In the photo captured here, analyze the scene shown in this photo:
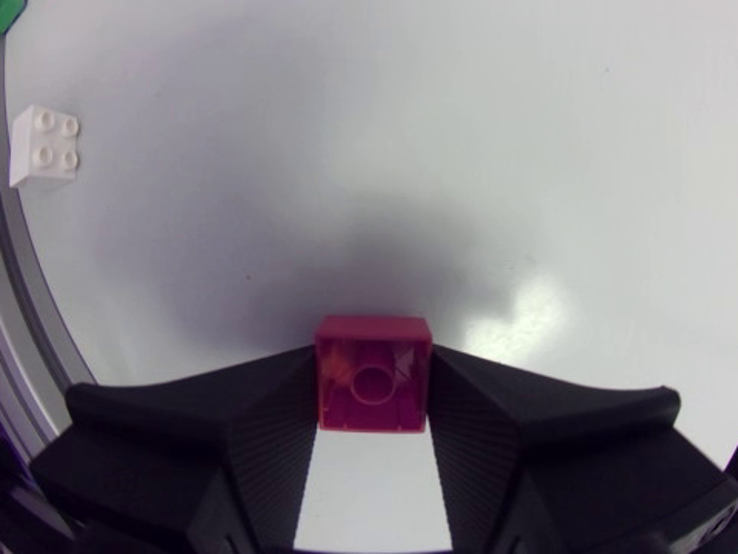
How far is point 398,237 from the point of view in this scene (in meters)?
0.11

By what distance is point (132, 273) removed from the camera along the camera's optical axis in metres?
0.12

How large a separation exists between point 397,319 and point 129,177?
11.9 centimetres

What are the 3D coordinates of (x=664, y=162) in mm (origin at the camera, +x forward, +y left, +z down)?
(103, -126, -47)

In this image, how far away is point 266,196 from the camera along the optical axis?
0.371 ft

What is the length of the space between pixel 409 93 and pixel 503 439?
0.10m

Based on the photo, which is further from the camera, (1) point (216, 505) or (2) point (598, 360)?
(2) point (598, 360)

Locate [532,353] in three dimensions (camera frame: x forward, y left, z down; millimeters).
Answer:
(118, -60, 29)

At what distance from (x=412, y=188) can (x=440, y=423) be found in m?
0.07

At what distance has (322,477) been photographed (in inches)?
5.13

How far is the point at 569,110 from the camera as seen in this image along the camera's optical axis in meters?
0.10

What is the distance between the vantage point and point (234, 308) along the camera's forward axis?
12.0 centimetres

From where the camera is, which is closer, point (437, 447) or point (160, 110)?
point (437, 447)

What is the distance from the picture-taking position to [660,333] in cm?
11.5

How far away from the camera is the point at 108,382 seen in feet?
0.42

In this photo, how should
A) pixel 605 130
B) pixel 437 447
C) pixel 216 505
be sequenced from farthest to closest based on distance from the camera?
pixel 605 130 > pixel 437 447 > pixel 216 505

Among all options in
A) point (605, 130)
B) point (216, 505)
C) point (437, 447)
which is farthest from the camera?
point (605, 130)

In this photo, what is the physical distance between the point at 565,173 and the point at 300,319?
10.8 cm

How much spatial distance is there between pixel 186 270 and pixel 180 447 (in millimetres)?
95

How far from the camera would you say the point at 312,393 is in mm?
87

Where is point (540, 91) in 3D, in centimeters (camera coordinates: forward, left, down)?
(10.3, -6.2, -6.7)

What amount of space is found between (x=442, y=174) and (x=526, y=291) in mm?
50
